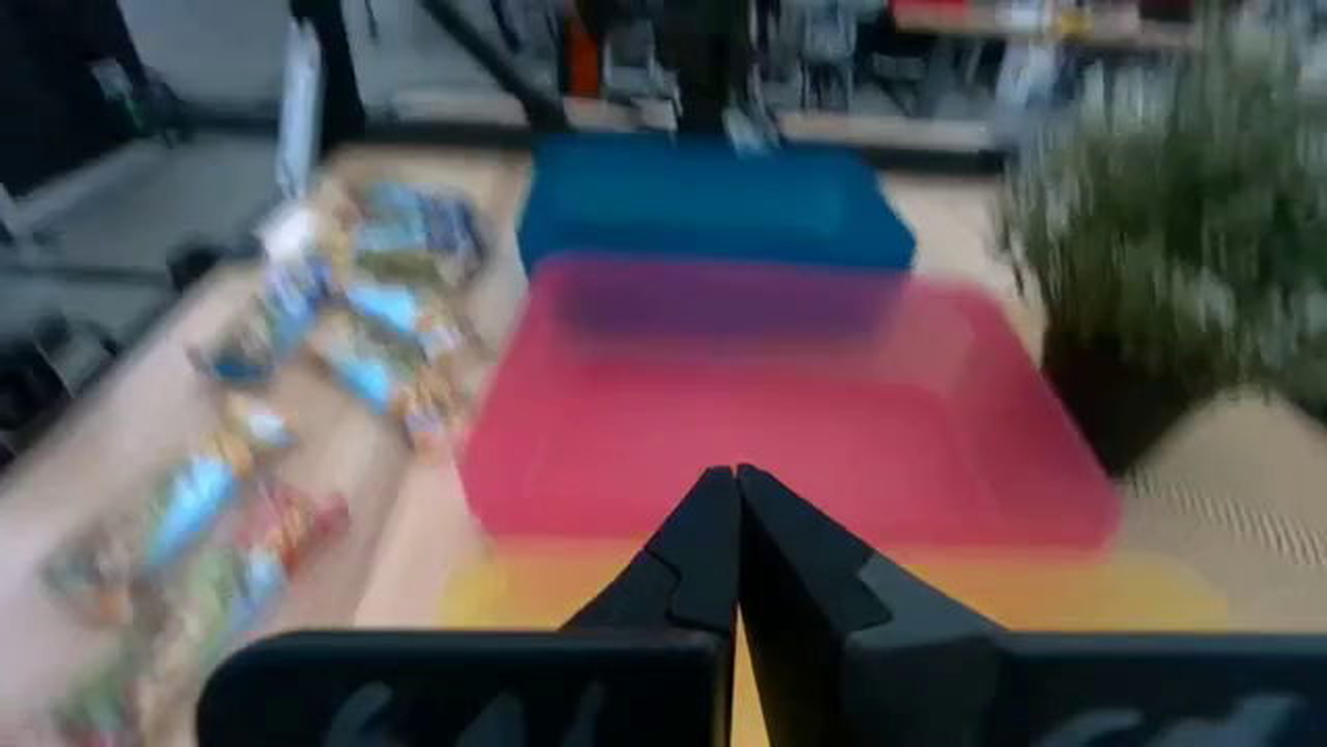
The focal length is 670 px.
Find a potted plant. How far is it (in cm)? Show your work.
Pixel: (1164, 206)
Endpoints: (1122, 76), (1237, 387)
Apparent size = sqrt((1237 - 1122)^2 + (387 - 76)^2) = 332 px
True size: about 13.5 cm
Depth = focal length * true size / apparent size = 670 * 13.5 / 332 = 27.2 cm
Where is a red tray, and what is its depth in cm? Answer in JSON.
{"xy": [844, 380], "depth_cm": 41.9}
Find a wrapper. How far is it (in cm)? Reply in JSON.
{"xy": [135, 540], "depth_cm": 27.8}
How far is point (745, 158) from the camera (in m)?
0.560
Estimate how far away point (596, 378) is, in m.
0.407
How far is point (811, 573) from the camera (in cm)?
6.9
